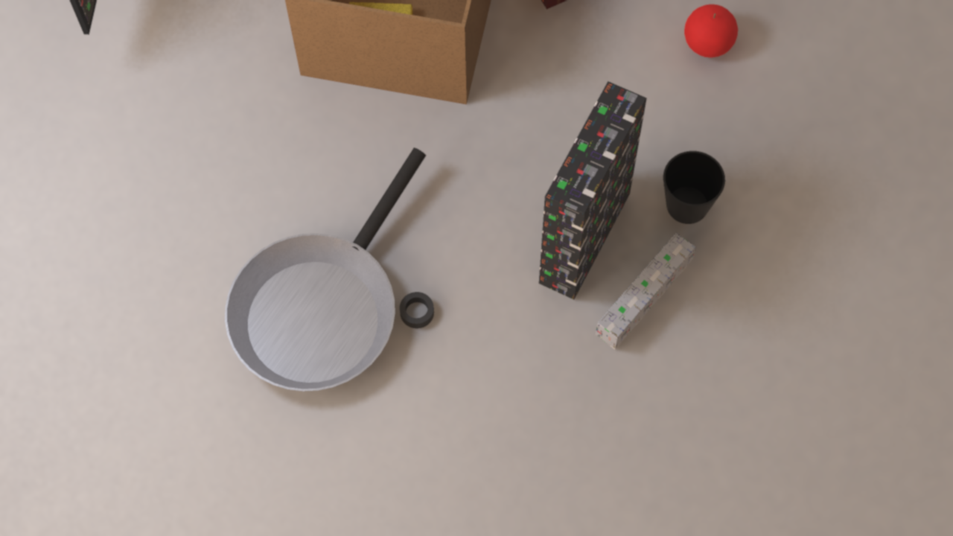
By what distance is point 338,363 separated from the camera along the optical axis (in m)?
2.346

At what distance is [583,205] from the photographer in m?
2.127

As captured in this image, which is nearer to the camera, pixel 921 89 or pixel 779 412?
pixel 779 412

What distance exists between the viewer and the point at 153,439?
7.570 ft

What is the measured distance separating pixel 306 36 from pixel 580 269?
0.534 metres

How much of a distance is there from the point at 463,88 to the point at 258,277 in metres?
0.416

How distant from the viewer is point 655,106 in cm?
251.3

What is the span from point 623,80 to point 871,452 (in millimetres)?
675

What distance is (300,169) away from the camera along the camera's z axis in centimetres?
247.4

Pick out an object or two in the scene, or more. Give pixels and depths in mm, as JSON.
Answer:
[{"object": "box", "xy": [590, 190], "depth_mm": 2135}, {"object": "pan", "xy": [316, 303], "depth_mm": 2383}]

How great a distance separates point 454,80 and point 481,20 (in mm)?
115

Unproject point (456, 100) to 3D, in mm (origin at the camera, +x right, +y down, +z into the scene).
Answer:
(-30, -253, 2512)

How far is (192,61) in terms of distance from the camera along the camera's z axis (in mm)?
2550

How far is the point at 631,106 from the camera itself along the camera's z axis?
2184 millimetres

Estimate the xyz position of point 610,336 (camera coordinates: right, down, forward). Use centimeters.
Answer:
(18.9, 9.7, 232.7)

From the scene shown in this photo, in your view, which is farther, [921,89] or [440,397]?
[921,89]

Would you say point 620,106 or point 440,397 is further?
point 440,397

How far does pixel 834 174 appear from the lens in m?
2.465
